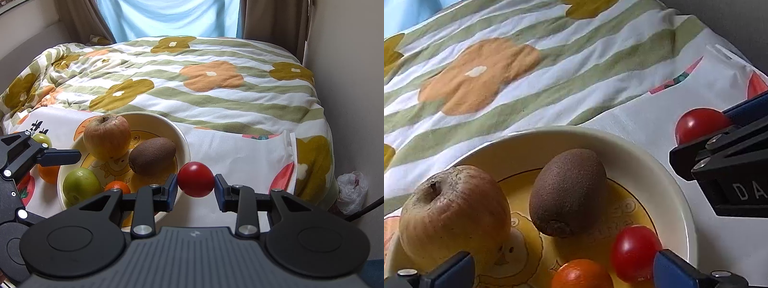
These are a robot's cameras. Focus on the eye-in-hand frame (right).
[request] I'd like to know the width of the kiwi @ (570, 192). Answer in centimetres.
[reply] Approx. 4.7 centimetres.
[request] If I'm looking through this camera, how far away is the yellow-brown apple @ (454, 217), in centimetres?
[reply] Approx. 18.9 centimetres.
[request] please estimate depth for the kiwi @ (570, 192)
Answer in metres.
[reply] Approx. 0.212 metres.
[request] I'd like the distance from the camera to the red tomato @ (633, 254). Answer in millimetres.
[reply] Approx. 189 millimetres.
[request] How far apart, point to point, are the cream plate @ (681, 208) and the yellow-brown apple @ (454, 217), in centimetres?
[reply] Approx. 12.7 centimetres.
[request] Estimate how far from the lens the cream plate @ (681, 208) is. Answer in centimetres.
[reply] Approx. 19.4 centimetres.
